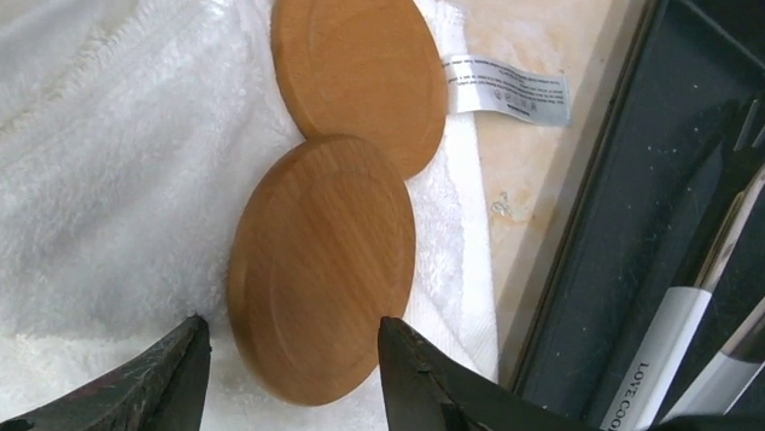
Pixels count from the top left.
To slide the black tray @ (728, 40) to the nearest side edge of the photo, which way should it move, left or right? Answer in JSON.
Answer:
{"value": "right"}
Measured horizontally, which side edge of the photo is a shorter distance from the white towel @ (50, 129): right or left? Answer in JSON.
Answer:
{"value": "left"}
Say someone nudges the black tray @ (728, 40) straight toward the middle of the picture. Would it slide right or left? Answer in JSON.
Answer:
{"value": "left"}
